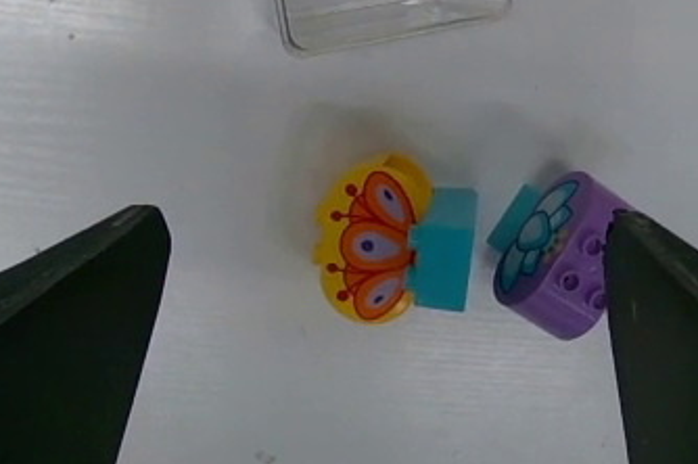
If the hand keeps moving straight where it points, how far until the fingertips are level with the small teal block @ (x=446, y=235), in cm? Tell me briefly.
Looks like 7.9cm.
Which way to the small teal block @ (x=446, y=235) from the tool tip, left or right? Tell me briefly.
From what I can see, right.
